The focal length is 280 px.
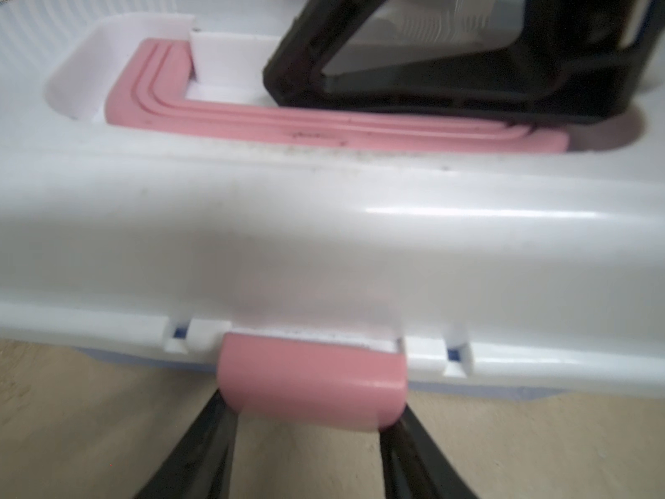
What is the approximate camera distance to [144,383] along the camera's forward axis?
140 mm

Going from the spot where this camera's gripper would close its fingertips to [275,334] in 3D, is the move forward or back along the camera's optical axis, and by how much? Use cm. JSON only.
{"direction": "back", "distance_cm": 1.9}

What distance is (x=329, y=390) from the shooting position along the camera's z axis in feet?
0.24

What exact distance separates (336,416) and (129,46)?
0.433ft

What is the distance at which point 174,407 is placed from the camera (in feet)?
0.45

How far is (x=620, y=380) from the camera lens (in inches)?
3.23

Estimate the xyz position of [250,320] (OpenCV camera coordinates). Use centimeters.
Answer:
(-2.2, 1.8, 7.3)

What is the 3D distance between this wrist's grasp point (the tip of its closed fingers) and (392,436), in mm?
29

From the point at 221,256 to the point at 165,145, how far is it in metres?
0.03

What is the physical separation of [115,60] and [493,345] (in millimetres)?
143

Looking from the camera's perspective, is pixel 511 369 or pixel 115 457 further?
pixel 115 457

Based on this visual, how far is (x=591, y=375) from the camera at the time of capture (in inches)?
3.18

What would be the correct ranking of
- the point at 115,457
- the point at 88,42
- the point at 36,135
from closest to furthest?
the point at 36,135 → the point at 88,42 → the point at 115,457

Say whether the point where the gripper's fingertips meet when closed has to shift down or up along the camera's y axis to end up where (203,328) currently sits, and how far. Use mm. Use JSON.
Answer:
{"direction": "up", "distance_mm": 28}

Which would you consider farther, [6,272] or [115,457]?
[115,457]

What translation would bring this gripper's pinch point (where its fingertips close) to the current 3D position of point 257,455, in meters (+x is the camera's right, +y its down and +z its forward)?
(-0.026, 0.042, 0.035)

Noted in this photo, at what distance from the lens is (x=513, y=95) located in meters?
0.07

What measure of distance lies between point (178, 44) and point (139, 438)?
16.1 centimetres

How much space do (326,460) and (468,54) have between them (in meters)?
0.15

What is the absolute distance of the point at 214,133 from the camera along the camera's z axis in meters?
0.07

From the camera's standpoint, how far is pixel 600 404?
159mm

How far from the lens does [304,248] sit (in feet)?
0.19

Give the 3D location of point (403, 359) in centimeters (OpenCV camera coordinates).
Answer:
(1.8, 2.7, 7.5)

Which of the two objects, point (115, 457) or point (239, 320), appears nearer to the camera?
point (239, 320)

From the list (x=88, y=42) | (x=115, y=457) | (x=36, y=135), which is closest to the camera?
(x=36, y=135)

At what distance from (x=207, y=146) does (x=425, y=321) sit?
6.4 cm

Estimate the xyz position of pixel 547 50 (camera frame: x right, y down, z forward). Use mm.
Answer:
(47, -42, 66)
